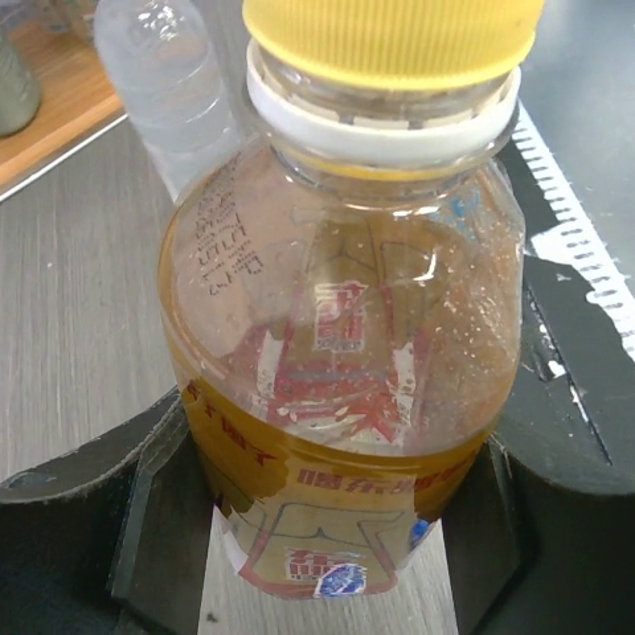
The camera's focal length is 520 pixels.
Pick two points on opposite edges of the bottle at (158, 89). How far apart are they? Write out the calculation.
Real size ~ 6.0 cm
Edges: (125, 106), (216, 61)
Apparent size = sqrt((216 - 125)**2 + (106 - 61)**2) = 102 px
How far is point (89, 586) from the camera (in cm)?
6.4
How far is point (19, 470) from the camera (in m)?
0.339
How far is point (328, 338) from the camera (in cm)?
7.3
